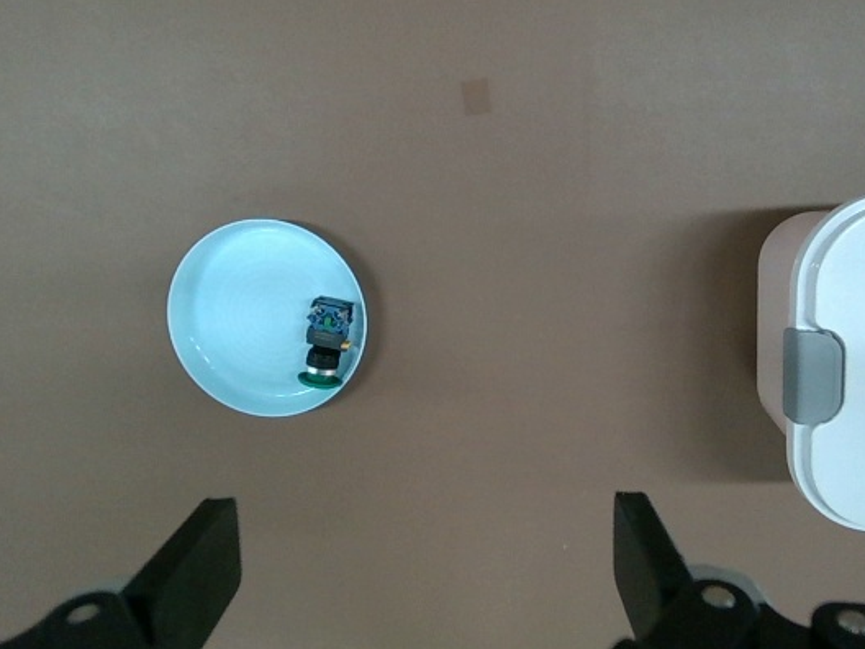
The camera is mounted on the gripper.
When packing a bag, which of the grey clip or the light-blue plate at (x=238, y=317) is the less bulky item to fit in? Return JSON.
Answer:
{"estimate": "the grey clip"}
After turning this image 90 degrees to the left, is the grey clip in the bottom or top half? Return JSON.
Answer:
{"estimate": "top"}
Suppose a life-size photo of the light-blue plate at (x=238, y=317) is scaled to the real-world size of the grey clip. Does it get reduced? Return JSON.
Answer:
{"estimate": "yes"}
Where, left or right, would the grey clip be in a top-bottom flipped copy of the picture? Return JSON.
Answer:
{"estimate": "right"}
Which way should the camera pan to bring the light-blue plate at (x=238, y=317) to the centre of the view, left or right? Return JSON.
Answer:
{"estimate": "left"}
